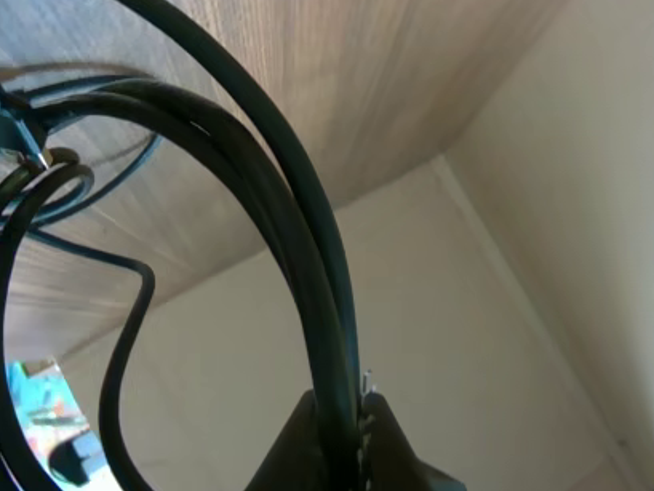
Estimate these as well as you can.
Judge whether the spot at (338, 101) lies more than 80 centimeters away from the camera. (Y/N)
Answer:
N
I want to know how far the spot at (127, 239) is from the camera. (in centimeters)
Answer:
~53 centimeters
From where the camera sits, does the spot at (379, 90) lie nearer than the spot at (277, 31)? (Y/N)
Answer:
N
Compute the depth of the spot at (429, 155) in camera coordinates. (in centimeters)
Answer:
~92 centimeters
Let me know the depth of the spot at (187, 400). (in centimeters)
Answer:
~89 centimeters
What's the distance to the spot at (248, 67) from the camera position (centimeters)?
Answer:
~34 centimeters
How far would I have to move to get from the spot at (277, 31) to the spot at (187, 400) in a straight line (centimeters)?
Answer:
~73 centimeters
